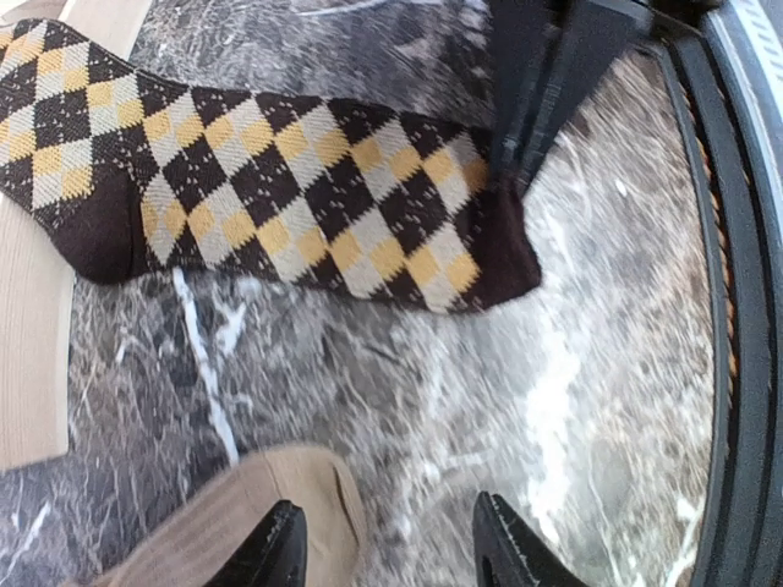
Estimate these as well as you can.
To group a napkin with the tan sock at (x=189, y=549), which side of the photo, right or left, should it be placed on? left
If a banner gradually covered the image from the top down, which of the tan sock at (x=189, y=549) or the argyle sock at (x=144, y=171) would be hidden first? the argyle sock
